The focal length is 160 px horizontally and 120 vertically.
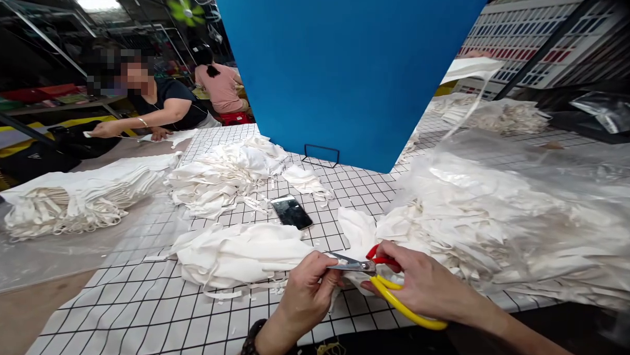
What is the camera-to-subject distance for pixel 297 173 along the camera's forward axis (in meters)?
0.630

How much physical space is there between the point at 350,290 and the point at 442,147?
0.737 m

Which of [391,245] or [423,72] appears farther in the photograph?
[423,72]

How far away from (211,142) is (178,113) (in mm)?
266

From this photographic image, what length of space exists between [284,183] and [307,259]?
0.394 m

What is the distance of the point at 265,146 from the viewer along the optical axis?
2.302 ft

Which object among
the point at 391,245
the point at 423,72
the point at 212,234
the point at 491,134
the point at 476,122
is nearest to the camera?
the point at 391,245

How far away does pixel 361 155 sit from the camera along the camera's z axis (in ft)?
1.973

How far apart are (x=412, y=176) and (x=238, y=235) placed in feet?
1.711

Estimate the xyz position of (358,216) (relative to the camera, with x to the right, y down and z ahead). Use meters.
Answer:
(0.118, 0.140, 0.454)

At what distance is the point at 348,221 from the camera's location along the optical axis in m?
0.447

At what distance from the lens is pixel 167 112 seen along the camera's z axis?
2.683 ft

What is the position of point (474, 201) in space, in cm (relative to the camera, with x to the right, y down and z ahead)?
(37.7, 7.7, 40.7)

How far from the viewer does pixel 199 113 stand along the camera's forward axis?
1.024 metres

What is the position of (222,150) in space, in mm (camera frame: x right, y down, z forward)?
(-386, -151, 653)

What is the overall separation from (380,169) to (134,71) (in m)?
1.303

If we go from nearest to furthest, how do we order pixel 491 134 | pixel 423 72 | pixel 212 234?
pixel 423 72 < pixel 212 234 < pixel 491 134

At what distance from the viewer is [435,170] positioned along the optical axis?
536mm

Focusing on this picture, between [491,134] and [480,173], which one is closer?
[480,173]

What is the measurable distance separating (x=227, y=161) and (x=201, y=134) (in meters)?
0.564

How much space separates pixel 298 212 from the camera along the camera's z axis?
19.39 inches

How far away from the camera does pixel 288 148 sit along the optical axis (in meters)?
0.747

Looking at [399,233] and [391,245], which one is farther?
[399,233]
